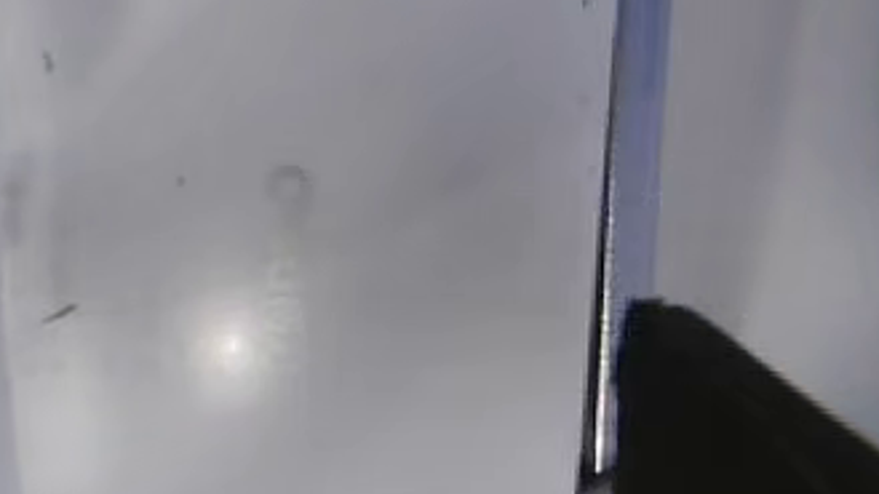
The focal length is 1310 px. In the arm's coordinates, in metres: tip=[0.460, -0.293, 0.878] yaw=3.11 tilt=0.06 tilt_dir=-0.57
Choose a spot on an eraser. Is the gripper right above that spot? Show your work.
Eraser: at (300, 110)
Spot straight below the gripper: (257, 259)
Offset right in the image: about 0.004 m
Offset up in the image: about 0.016 m
Image right, in the arm's axes = (cos(yaw), sin(yaw)) = (cos(3.11), sin(3.11)) = (-1.000, 0.032)
Image up, in the arm's axes = (-sin(yaw), cos(yaw)) = (-0.032, -1.000)
Move = offset right * image right + offset up * image up = 0.004 * (-1.000, 0.032) + 0.016 * (-0.032, -1.000) = (-0.005, -0.016) m
New position = tip + move = (0.460, -0.293) + (-0.005, -0.016) = (0.455, -0.309) m
Distance to move = sqrt((-0.005)^2 + (-0.016)^2) = 0.017 m
Lined up (within 0.02 m)? 0.017 < 0.02, so yes
